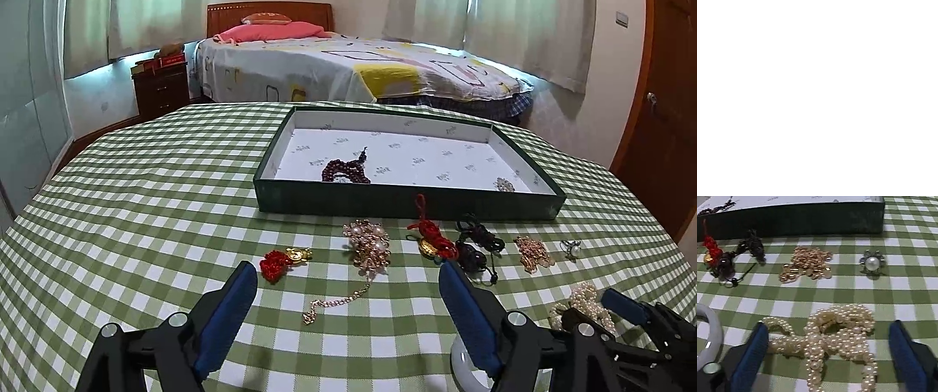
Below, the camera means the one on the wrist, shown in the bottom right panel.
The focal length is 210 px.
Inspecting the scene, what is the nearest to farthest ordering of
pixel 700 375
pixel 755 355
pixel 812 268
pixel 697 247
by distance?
pixel 700 375 < pixel 755 355 < pixel 812 268 < pixel 697 247

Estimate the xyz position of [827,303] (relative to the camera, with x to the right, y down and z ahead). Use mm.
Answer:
(7, 7, 149)

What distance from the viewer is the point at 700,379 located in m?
0.067

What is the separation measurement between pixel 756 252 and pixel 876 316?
12.5cm

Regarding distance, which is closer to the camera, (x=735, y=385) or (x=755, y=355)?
(x=735, y=385)

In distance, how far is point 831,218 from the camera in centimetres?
19.5

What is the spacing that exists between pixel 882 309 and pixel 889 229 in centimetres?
11.1

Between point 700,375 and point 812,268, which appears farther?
point 812,268

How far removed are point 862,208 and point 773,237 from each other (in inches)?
3.93

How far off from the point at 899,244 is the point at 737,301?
6.17 inches

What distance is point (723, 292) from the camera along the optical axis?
16.7 centimetres

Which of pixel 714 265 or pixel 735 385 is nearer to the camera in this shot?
pixel 735 385

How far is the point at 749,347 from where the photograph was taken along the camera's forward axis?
9.3 centimetres

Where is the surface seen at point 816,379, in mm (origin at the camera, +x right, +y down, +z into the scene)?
(-1, 47, 108)

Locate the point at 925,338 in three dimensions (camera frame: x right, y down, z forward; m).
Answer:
(0.068, 0.030, 0.118)

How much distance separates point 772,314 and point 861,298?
65 millimetres

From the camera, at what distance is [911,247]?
0.603ft

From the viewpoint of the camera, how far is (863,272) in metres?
0.166

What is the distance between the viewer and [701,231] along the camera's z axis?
0.730ft

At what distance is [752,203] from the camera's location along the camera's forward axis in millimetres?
299

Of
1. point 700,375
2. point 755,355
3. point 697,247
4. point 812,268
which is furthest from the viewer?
point 697,247

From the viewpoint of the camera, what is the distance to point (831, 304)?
0.483 ft

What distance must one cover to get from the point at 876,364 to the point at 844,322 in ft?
0.114
